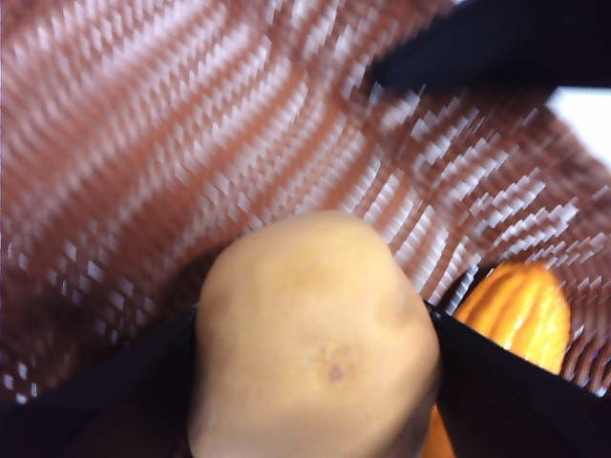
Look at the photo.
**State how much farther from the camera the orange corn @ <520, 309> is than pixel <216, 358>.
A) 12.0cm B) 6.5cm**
B

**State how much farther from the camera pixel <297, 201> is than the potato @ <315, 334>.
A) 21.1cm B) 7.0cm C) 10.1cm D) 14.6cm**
C

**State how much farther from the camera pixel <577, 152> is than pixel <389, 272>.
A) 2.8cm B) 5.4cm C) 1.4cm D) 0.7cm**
B

